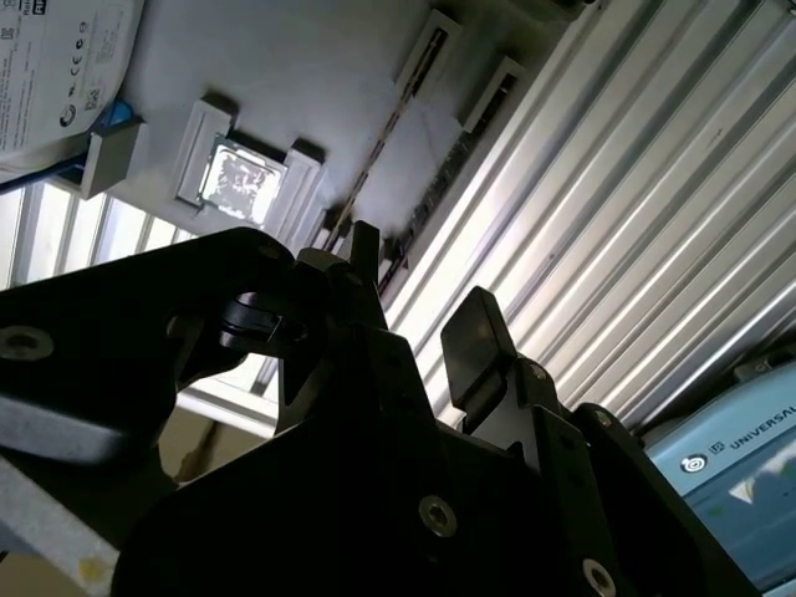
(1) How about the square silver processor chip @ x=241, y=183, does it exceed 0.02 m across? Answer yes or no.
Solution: Yes.
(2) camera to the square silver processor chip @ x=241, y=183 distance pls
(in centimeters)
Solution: 24.7 cm.
